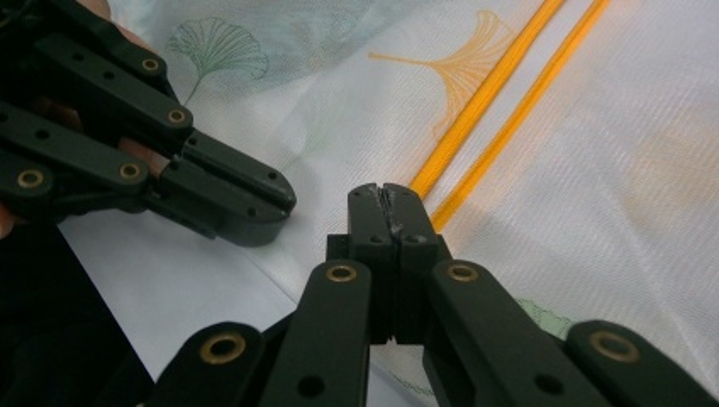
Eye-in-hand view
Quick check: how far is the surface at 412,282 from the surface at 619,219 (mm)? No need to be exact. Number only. 70
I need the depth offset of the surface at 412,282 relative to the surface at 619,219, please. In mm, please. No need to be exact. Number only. -28
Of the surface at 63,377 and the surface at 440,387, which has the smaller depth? surface at 440,387
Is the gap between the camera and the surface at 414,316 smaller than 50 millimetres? No
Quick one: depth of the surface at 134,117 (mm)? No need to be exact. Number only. 118
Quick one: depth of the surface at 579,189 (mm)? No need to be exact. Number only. 110
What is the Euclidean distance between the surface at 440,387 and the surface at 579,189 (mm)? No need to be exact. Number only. 77
